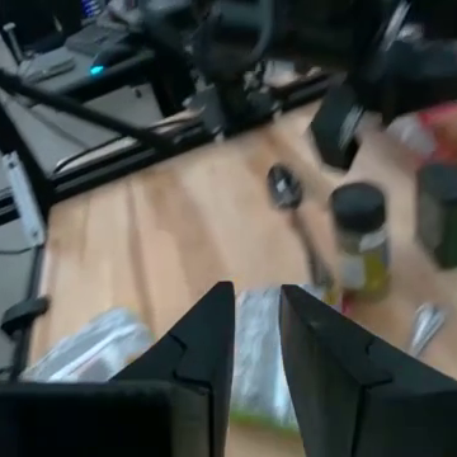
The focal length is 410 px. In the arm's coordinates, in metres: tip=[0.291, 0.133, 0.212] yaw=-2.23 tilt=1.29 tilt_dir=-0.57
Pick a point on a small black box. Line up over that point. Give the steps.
Small black box: at (446, 210)
Where the gripper would land: below the image
Error right in the image ≈ 0.132 m
Error up in the image ≈ 0.198 m
Image right, in the arm's axes = (cos(yaw), sin(yaw)) = (cos(-2.23), sin(-2.23)) = (-0.612, -0.790)
Image up, in the arm's axes = (-sin(yaw), cos(yaw)) = (0.790, -0.612)
Move = error right × image right + error up × image up = 0.132 × (-0.612, -0.790) + 0.198 × (0.790, -0.612) = (0.076, -0.225) m
Goal = tip + move = (0.291, 0.133) + (0.076, -0.225) = (0.367, -0.092) m
Length of the move = √(0.076² + (-0.225)²) = 0.237 m
Lined up already (within 0.02 m)? 0.237 ≥ 0.02, so no
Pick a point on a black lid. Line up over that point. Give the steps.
Black lid: at (356, 198)
Where the gripper would land: below the image
Error right in the image ≈ 0.064 m
Error up in the image ≈ 0.197 m
Image right, in the arm's axes = (cos(yaw), sin(yaw)) = (cos(-2.23), sin(-2.23)) = (-0.612, -0.790)
Image up, in the arm's axes = (-sin(yaw), cos(yaw)) = (0.790, -0.612)
Move = error right × image right + error up × image up = 0.064 × (-0.612, -0.790) + 0.197 × (0.790, -0.612) = (0.116, -0.171) m
Goal = tip + move = (0.291, 0.133) + (0.116, -0.171) = (0.407, -0.038) m
Length of the move = √(0.116² + (-0.171)²) = 0.207 m
Lined up already (within 0.02 m)? 0.207 ≥ 0.02, so no
